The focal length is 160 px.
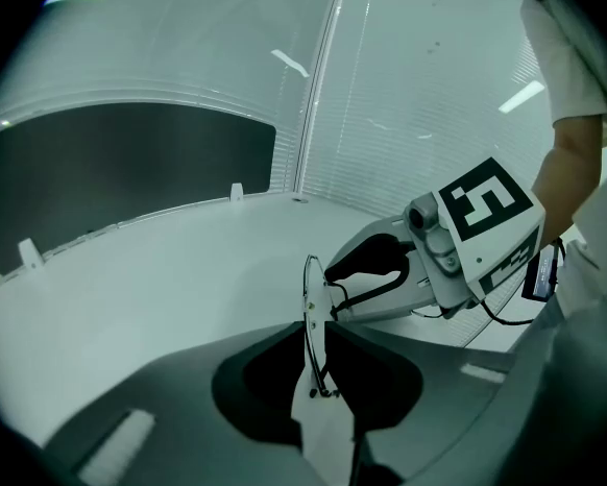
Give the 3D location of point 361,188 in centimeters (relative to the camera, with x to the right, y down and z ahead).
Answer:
(24.1, -23.3, 61.6)

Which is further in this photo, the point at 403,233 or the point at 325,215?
the point at 325,215

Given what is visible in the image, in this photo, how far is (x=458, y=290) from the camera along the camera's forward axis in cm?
8.2

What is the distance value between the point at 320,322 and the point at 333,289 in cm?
6.0

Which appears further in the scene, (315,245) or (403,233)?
(315,245)

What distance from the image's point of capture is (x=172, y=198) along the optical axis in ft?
1.046

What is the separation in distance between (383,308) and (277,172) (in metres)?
0.660

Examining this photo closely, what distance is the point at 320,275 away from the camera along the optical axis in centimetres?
23.4

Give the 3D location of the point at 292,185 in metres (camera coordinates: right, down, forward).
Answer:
(-0.056, -0.287, 0.757)

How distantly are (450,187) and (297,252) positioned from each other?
0.234 metres

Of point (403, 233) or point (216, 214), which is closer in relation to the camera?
point (403, 233)

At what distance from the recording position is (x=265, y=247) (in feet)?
0.910

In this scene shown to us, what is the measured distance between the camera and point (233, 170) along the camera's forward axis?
43.2cm

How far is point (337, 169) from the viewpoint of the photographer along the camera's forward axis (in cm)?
64.5

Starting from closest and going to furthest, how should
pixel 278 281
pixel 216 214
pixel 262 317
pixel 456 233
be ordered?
pixel 456 233 < pixel 262 317 < pixel 278 281 < pixel 216 214

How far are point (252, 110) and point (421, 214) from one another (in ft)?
1.902

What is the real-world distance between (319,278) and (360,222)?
1.101 feet

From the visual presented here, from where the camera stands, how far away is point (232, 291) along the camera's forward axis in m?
0.181

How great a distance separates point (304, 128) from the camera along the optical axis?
63.4 cm

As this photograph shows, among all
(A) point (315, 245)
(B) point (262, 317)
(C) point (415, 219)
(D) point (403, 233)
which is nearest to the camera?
(C) point (415, 219)

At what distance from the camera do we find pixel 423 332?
153 mm

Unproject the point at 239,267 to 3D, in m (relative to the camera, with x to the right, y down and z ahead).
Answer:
(-0.093, 0.035, 0.220)

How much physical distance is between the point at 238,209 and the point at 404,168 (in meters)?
0.599
